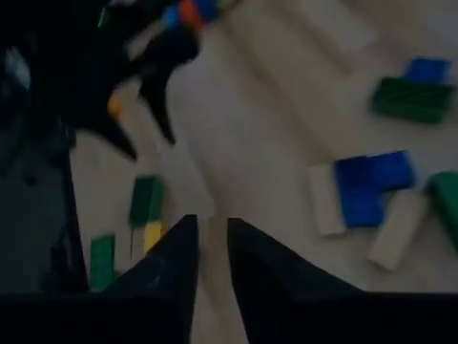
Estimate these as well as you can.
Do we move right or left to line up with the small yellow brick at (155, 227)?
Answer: In the photo, the small yellow brick at (155, 227) is found to the left of the gripper.
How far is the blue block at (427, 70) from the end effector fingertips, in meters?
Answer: The separation between the fingertips and the blue block at (427, 70) measures 0.331m.
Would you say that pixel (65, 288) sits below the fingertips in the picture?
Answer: Yes.
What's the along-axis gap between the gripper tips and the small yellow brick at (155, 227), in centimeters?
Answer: To be level with the small yellow brick at (155, 227), the gripper must still advance 21.7cm.
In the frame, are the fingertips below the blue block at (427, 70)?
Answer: Yes.
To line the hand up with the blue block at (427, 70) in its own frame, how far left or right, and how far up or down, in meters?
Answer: The alignment correction needed for the blue block at (427, 70) in the gripper's frame is 0.233m right and 0.044m up.
